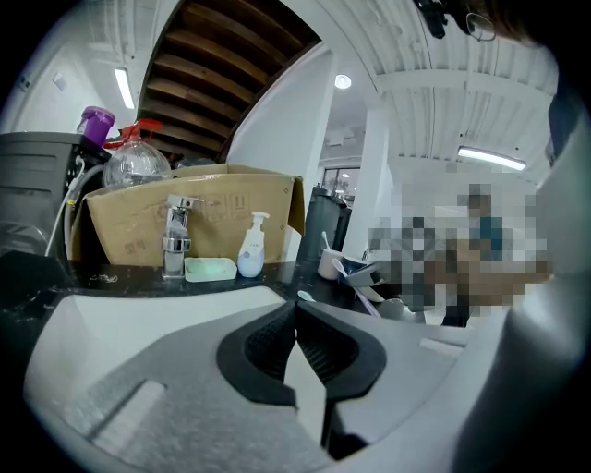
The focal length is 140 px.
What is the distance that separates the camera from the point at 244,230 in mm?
373

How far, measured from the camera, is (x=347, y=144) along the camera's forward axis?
3.332 m

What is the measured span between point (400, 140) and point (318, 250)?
2608 mm

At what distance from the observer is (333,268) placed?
0.444 metres

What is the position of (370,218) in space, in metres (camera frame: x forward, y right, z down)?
(1.299, 0.769, -0.162)

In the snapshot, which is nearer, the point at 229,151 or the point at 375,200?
the point at 375,200

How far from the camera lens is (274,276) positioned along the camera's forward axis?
39.4 cm

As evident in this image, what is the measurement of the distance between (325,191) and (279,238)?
764mm

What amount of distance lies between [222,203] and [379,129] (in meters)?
1.899

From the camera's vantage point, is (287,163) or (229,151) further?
(229,151)

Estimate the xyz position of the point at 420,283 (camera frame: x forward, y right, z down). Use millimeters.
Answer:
(165, 195, 76)

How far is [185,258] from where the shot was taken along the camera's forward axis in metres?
0.293

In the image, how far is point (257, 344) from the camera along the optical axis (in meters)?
0.063

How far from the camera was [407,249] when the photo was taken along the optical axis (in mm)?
175

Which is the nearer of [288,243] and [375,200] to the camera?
[288,243]

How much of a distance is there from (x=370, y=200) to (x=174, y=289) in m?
1.571

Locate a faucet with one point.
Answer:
[174, 235]

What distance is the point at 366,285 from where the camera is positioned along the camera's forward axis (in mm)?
234
